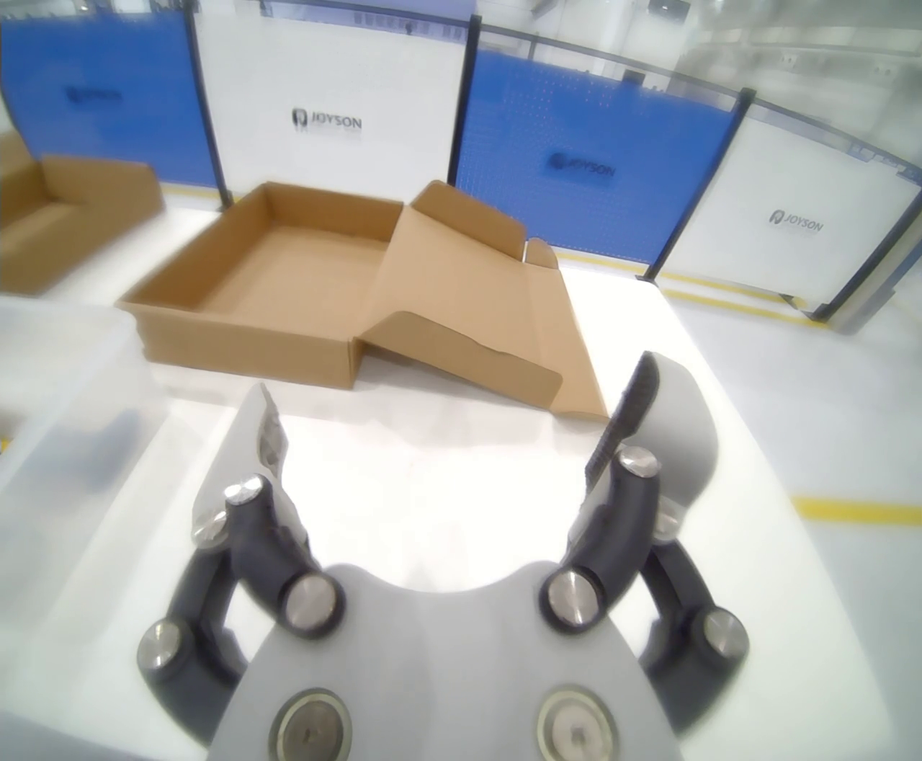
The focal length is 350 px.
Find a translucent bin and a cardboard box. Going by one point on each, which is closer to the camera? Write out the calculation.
Translucent bin: pixel (81, 400), depth: about 19.9 cm
Cardboard box: pixel (296, 278), depth: about 45.6 cm
Comparison: 19.9 < 45.6
Answer: translucent bin
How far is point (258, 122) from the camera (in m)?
2.001
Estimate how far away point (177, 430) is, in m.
0.289
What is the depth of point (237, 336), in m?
0.300
